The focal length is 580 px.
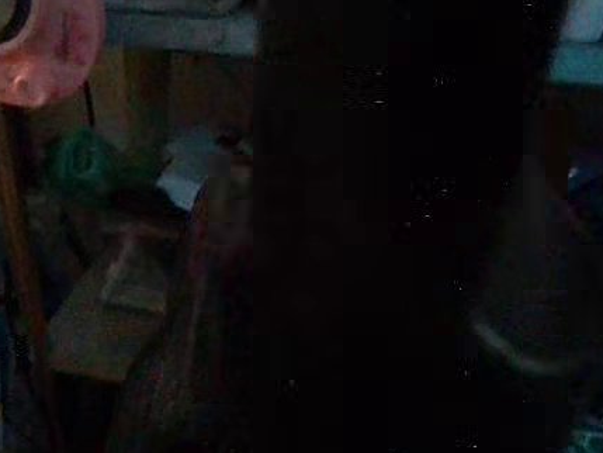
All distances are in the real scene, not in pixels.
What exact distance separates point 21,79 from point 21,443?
510 millimetres

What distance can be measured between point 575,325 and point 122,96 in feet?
2.222

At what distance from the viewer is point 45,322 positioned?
56.8 cm

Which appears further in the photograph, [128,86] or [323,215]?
[128,86]

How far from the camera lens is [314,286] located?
5.7 centimetres

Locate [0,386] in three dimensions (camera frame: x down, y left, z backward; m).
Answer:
(0.185, 0.347, -0.639)

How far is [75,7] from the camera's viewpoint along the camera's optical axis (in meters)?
0.333

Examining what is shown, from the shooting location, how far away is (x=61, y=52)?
0.349 metres

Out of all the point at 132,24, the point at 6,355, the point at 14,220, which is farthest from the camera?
the point at 6,355

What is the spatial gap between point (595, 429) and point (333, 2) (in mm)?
577

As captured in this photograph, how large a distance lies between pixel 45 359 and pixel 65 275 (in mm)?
121

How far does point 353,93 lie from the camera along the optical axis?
48mm

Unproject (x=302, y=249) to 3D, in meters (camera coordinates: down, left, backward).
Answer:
(0.002, 0.000, -0.056)

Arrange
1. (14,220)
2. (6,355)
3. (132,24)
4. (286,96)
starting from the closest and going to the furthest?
1. (286,96)
2. (132,24)
3. (14,220)
4. (6,355)

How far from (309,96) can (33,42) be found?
1.152ft

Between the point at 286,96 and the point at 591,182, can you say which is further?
the point at 591,182

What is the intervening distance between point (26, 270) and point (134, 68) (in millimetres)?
269

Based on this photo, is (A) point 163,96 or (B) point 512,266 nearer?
(B) point 512,266

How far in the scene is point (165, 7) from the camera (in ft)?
1.226

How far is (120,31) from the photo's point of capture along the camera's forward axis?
37.4cm

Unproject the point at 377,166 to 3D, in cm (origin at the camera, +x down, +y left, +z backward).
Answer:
(-0.5, -0.6, -5.0)

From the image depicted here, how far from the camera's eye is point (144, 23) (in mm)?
370

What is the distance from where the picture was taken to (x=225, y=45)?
0.370 meters
